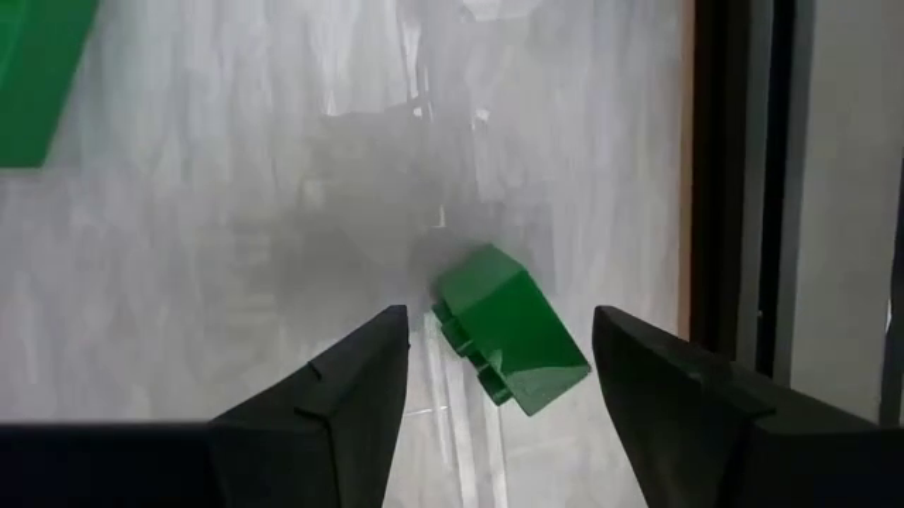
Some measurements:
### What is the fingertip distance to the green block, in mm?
3

